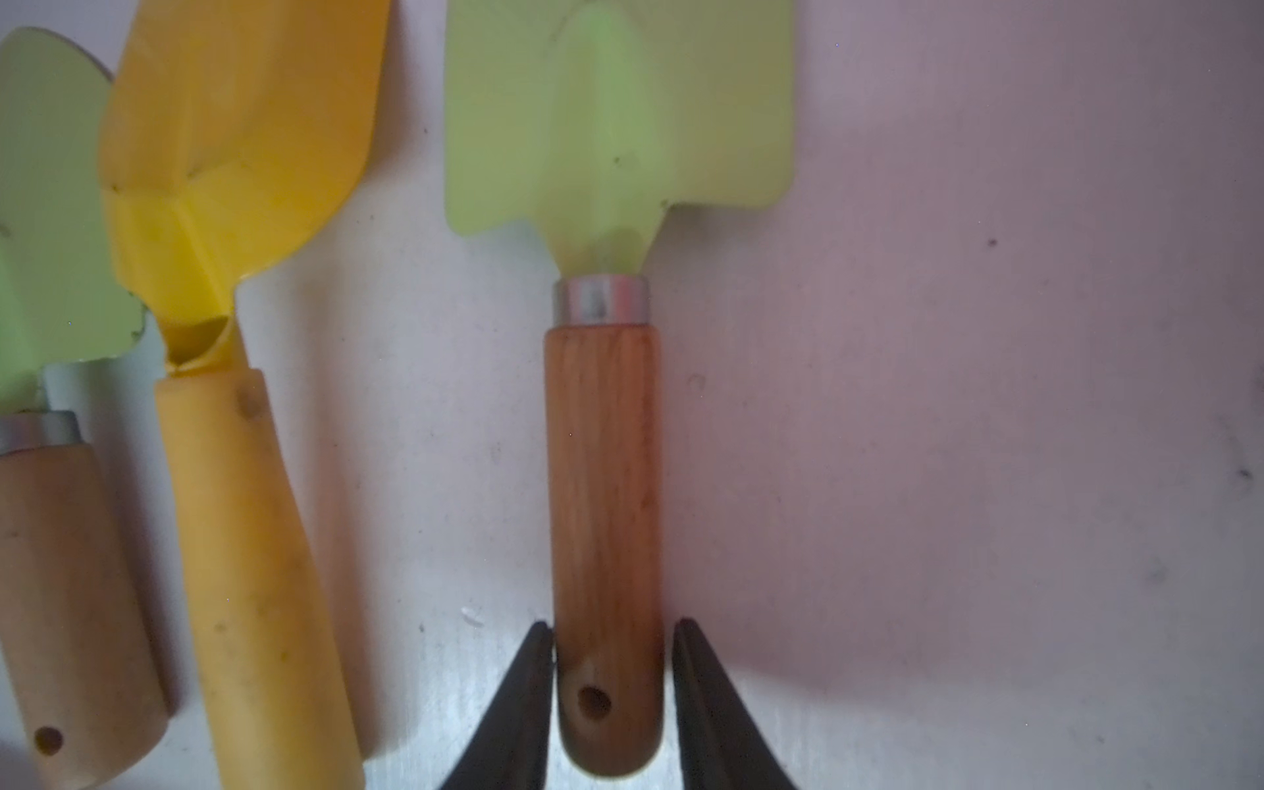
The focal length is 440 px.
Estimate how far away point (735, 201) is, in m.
0.082
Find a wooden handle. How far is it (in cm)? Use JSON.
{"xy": [606, 479], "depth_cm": 7.8}
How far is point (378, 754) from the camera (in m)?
0.116
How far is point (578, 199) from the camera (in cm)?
8.4
